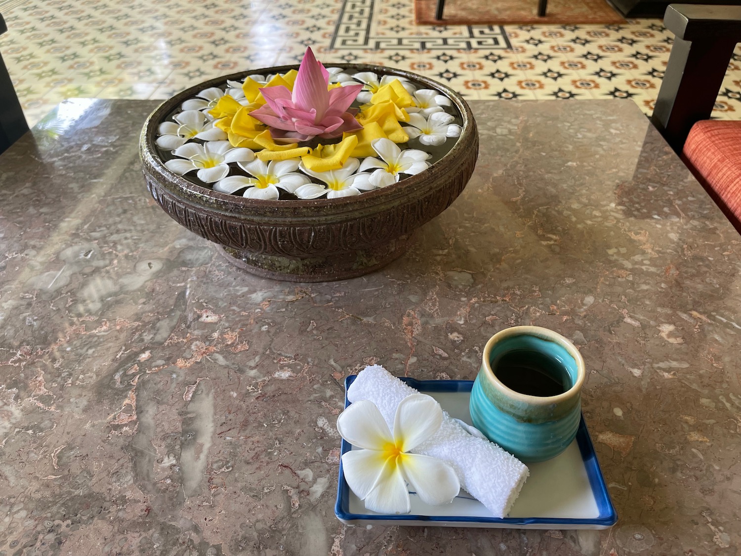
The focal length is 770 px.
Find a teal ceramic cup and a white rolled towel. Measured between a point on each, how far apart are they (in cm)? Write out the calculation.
Teal ceramic cup: pixel (529, 393), depth: about 49.8 cm
White rolled towel: pixel (450, 445), depth: about 50.3 cm
Offset across the image: about 6.1 cm
Depth offset = 50.3 - 49.8 = 0.5 cm
Total distance = sqrt(offset across the image^2 + depth offset^2) = sqrt(6.1^2 + 0.5^2) = 6.1 cm
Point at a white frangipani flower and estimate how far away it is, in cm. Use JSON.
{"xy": [395, 456], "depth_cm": 49.2}
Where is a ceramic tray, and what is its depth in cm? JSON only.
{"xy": [536, 499], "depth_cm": 50.1}
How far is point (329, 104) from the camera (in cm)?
71.0
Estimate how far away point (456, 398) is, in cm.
56.9
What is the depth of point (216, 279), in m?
0.728
